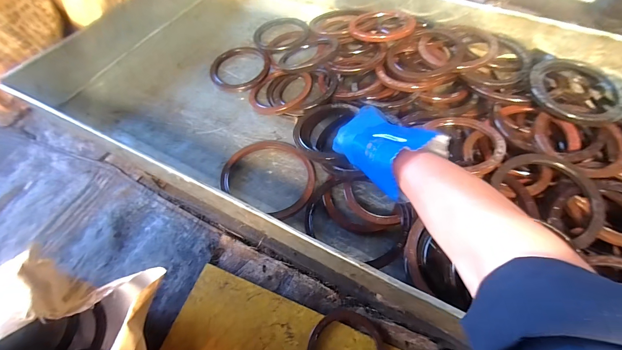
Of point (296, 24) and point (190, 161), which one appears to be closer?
point (190, 161)

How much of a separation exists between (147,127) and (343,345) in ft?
1.999

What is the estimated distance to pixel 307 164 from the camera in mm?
564

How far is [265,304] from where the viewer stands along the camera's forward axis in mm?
561

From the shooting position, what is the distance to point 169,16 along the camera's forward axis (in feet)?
2.545

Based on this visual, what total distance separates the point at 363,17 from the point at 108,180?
774 mm

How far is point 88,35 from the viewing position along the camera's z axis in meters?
0.638

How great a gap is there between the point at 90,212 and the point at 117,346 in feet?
1.408

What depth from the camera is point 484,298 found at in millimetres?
193

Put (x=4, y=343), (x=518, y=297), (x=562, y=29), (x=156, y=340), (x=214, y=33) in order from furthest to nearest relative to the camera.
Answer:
(x=214, y=33) → (x=562, y=29) → (x=156, y=340) → (x=4, y=343) → (x=518, y=297)

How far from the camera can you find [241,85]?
0.692 meters

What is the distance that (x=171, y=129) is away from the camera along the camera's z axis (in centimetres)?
61.6

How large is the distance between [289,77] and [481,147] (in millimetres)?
455

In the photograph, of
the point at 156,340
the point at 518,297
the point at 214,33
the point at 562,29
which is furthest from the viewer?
the point at 214,33

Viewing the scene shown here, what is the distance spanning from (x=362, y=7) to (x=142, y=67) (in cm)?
62.6

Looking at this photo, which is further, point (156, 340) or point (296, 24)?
point (296, 24)

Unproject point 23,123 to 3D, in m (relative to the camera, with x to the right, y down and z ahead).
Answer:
(-0.835, -0.151, 0.798)

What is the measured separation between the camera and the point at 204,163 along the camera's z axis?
1.890 feet

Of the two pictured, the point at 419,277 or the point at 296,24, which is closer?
the point at 419,277

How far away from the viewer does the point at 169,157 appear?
570mm

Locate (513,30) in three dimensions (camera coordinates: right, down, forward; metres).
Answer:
(0.502, -0.359, 0.683)

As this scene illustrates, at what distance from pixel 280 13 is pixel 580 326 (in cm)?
94.5

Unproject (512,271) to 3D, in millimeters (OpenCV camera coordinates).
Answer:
(136, 65, 186)
